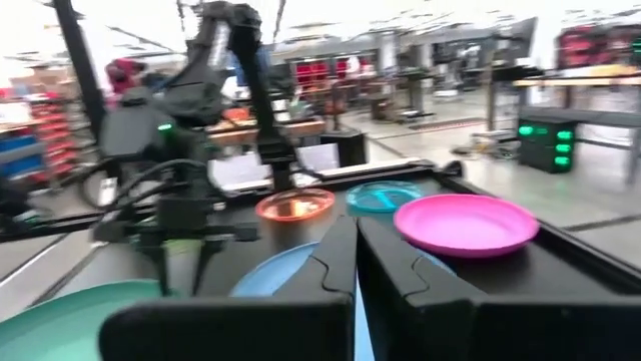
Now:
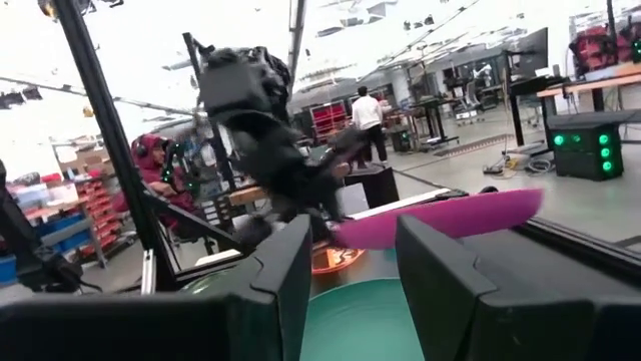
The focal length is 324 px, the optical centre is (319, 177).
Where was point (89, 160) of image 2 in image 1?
[45, 80]
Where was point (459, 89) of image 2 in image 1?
[444, 66]
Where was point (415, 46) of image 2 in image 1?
[408, 14]
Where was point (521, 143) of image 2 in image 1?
[491, 129]
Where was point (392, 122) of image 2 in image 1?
[373, 89]
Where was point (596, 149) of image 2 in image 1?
[555, 144]
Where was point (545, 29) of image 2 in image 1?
[534, 19]
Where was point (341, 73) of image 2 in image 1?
[329, 29]
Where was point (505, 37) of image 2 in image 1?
[495, 20]
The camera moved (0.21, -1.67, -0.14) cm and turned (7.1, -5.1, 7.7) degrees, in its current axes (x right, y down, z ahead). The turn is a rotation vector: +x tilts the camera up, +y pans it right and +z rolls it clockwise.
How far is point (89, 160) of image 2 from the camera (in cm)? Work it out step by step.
In image 1: (45, 80)
Lens distortion: small
With the camera's turn undone = (45, 80) rotated by (-7.1, 5.1, -7.7) degrees = (89, 159)
Parallax in y = 159 - 160 = -1 px, too small to triangulate
Depth by eye: about 415.1 cm
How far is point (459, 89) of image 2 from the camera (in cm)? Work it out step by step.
In image 1: (444, 66)
Lens distortion: small
With the camera's turn undone = (444, 66) rotated by (-7.1, 5.1, -7.7) degrees = (459, 89)
Parallax in x = 459 - 459 = 0 px, too small to triangulate
Depth by eye: about 522.3 cm
